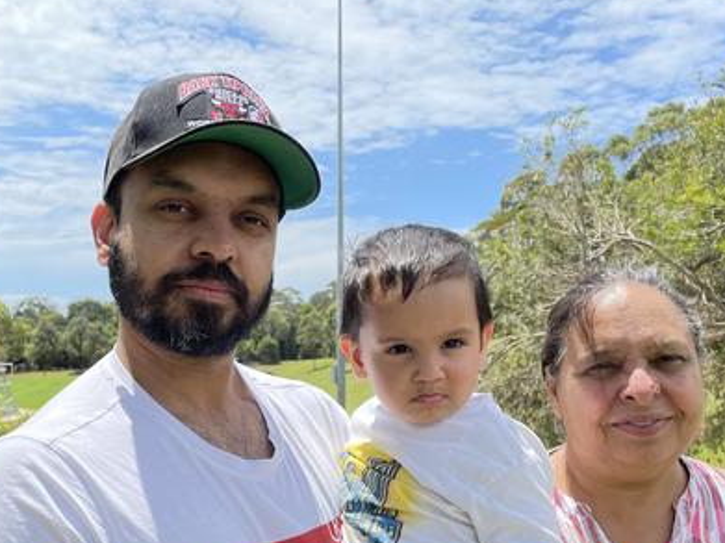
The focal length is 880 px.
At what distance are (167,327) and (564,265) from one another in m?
9.07

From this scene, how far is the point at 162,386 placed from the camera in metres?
1.73

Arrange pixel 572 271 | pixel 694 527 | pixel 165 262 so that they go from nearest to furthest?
pixel 165 262
pixel 694 527
pixel 572 271

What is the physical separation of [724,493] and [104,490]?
5.14ft

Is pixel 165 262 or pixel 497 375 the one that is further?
pixel 497 375

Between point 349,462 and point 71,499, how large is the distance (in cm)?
84

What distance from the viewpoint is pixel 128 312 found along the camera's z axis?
1690 millimetres

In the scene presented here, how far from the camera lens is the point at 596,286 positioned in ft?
7.44

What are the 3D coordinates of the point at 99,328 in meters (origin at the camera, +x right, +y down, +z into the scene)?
(-16.23, 3.56, 53.02)

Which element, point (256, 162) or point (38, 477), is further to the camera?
point (256, 162)

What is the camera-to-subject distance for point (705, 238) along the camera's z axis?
888cm

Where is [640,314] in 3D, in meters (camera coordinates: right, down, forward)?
(0.66, 0.10, 2.18)

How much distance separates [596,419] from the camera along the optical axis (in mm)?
2145

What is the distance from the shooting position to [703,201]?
8.51 metres

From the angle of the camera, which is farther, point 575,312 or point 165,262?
point 575,312

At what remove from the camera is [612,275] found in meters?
2.28

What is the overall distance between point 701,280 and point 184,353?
8260 mm

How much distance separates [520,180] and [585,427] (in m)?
10.4

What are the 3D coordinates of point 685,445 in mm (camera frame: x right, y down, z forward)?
(762, 414, 2176)

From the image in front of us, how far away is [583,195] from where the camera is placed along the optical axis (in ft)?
37.2

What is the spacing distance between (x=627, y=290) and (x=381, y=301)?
0.60 metres

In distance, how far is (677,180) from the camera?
399 inches

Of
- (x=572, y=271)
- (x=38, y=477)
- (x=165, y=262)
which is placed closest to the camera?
(x=38, y=477)
